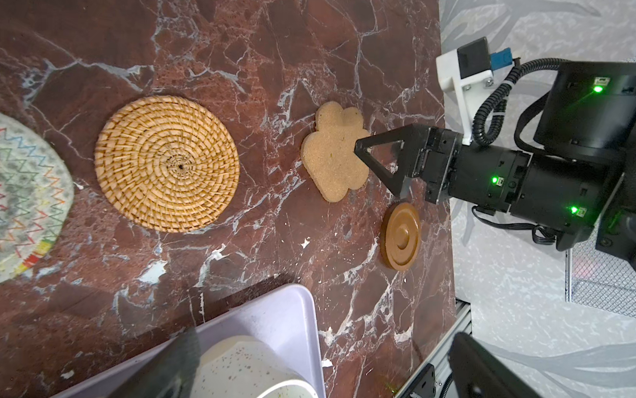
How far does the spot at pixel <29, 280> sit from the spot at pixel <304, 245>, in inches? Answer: 8.8
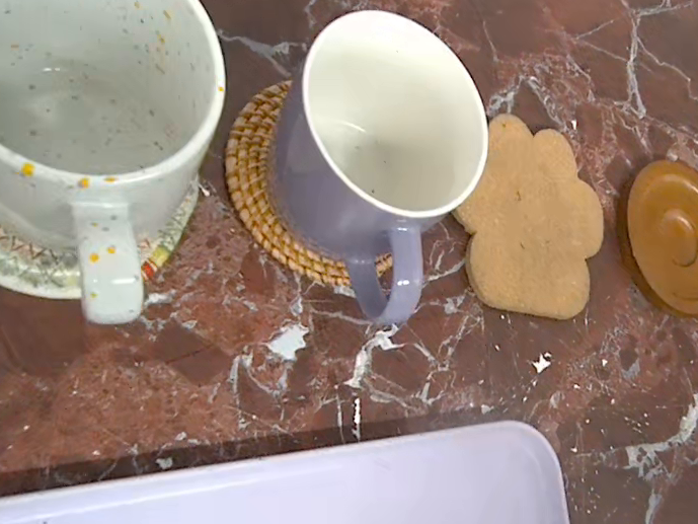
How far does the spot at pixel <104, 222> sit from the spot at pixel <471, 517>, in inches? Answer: 9.1
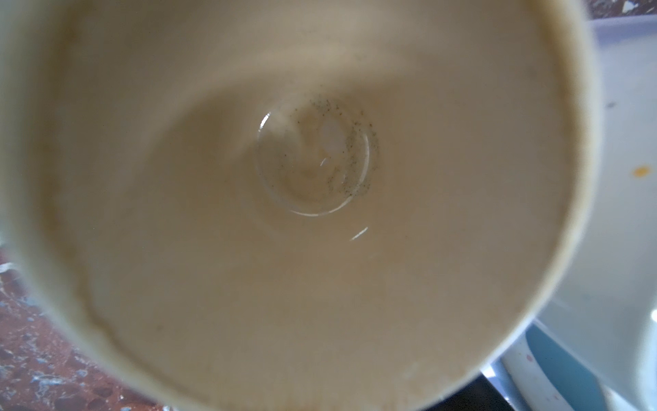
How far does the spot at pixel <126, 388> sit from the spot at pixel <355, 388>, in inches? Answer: 7.3
